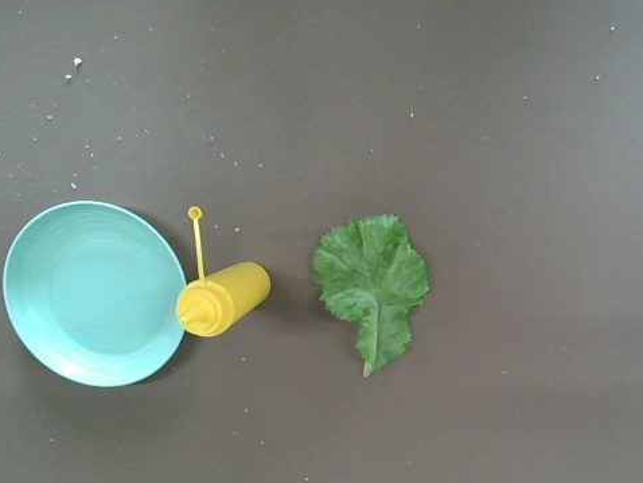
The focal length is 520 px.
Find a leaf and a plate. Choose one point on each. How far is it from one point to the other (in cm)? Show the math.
Leaf: pixel (367, 271), depth ≈ 54.3 cm
Plate: pixel (93, 277), depth ≈ 56.0 cm
Difference across the image ≈ 29.7 cm
Depth difference = 56.0 − 54.3 = 1.7 cm
Straight-line distance = √(difference across the image² + depth difference²) = √(29.7² + 1.7²) = 29.7 cm
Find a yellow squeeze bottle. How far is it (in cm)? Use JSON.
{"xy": [215, 300], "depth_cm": 41.3}
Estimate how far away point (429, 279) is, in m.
0.554
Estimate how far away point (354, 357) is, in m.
0.573
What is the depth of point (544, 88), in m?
0.512
